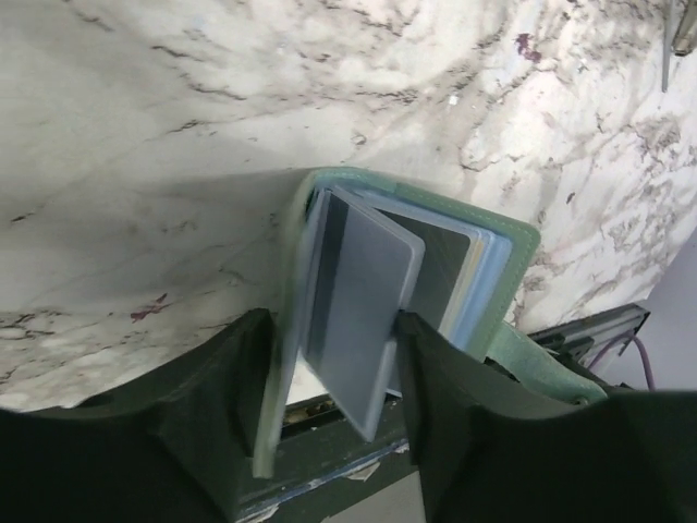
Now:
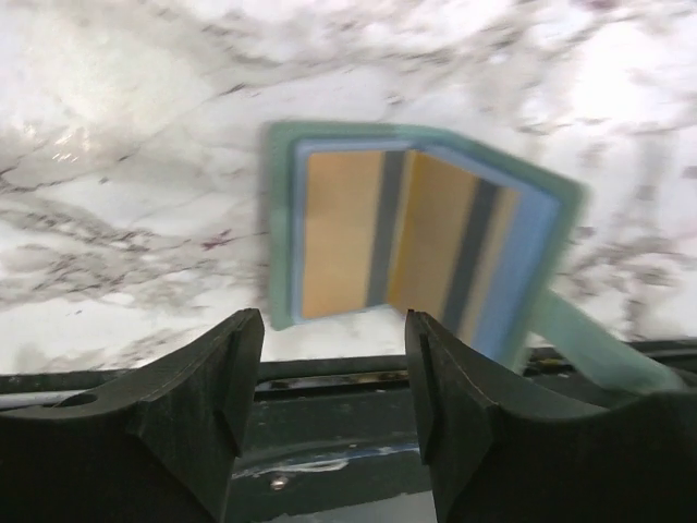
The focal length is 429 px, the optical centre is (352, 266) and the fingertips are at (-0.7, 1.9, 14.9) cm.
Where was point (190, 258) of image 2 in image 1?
[112, 335]
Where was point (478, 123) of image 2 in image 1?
[428, 162]
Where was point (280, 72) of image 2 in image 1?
[244, 107]
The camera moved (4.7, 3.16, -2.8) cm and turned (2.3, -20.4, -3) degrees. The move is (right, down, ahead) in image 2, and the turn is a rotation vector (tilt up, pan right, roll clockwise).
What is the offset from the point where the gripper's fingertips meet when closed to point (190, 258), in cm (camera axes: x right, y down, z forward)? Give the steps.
Same point in image 1: (112, 335)
Lens distortion: small
Corrected for the turn = (112, 335) rotated by (-2.3, 20.4, 3) degrees = (281, 336)
Shift in x = 281 - 190 = 91 px
Pixels from centre = 281 - 352 = -71 px
Depth = (focal length * move right - pixels from centre * move ahead) / shift = (429 * 4.7 - (-71) * (-2.8)) / 91 = (2016.3 - 198.8) / 91 = 1817.5 / 91 = 20.0 cm
Right of the camera = (x - centre x) * depth / focal length = (190 - 352) * 20.0 / 429 = -7.6 cm
Down from the camera = (y - centre y) * depth / focal length = (258 - 266) * 20.0 / 429 = -0.4 cm
From the fingertips = (right, down, depth) - fingertips = (-7.6, -0.4, 20.0) - (-0.7, 1.9, 14.9) = (-6.9, -2.3, 5.1) cm
Between the fingers? no
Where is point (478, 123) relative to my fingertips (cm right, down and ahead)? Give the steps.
Same point in image 1: (428, 162)
Lens distortion: small
Corrected for the turn = (428, 162) rotated by (-2.3, 20.4, 3) degrees = (608, 176)
Shift in x = 608 - 478 = 130 px
Pixels from centre = 608 - 352 = 256 px
Depth = (focal length * move right - pixels from centre * move ahead) / shift = (429 * 4.7 - 256 * (-2.8)) / 130 = (2016.3 - (-716.8)) / 130 = 2733.1 / 130 = 21.0 cm
Right of the camera = (x - centre x) * depth / focal length = (478 - 352) * 21.0 / 429 = 6.2 cm
Down from the camera = (y - centre y) * depth / focal length = (123 - 266) * 21.0 / 429 = -7.0 cm
From the fingertips = (right, down, depth) - fingertips = (6.2, -7.0, 21.0) - (-0.7, 1.9, 14.9) = (6.9, -8.9, 6.1) cm
Between the fingers? no
